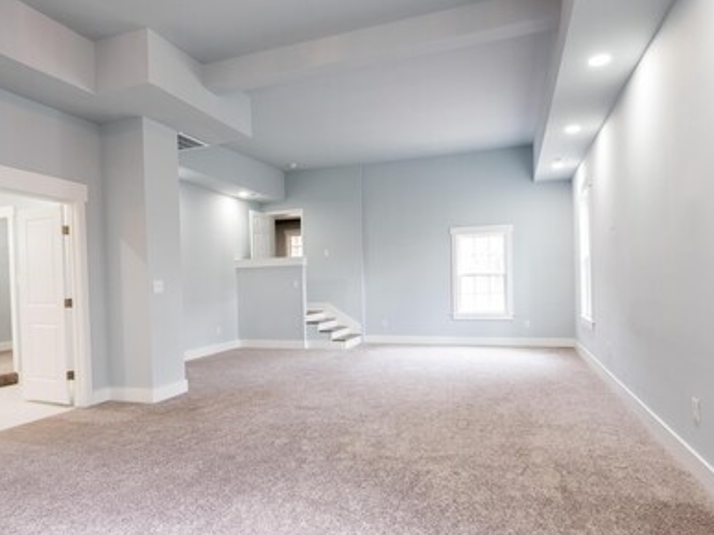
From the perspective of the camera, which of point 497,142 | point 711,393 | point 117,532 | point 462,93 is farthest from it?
point 497,142

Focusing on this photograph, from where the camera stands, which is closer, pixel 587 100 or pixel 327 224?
pixel 587 100

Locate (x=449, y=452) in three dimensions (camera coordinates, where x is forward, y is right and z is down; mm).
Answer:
(3117, 582, 1186)

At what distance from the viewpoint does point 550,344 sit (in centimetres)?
800

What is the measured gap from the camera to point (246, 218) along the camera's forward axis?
359 inches

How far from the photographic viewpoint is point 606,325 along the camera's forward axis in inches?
205

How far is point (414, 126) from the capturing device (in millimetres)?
6809

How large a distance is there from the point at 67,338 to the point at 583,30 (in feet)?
15.8

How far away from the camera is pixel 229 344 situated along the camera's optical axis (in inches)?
327

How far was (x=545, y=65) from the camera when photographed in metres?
4.96

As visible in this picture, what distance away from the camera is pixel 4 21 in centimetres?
336

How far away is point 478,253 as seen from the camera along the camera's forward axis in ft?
27.8

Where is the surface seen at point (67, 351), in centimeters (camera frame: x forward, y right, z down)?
(448, -272, 79)

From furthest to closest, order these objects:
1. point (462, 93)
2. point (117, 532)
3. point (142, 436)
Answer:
point (462, 93) → point (142, 436) → point (117, 532)

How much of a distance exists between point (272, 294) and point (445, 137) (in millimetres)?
3770

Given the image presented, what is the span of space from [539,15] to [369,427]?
324 centimetres

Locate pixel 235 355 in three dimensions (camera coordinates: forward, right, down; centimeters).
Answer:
(758, -192, 138)

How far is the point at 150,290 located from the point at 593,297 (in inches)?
198

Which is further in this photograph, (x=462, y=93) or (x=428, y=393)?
(x=462, y=93)

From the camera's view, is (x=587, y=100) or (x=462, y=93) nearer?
(x=587, y=100)

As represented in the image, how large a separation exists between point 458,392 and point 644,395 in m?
1.64

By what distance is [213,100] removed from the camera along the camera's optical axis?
4710 mm

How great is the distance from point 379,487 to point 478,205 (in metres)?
6.47
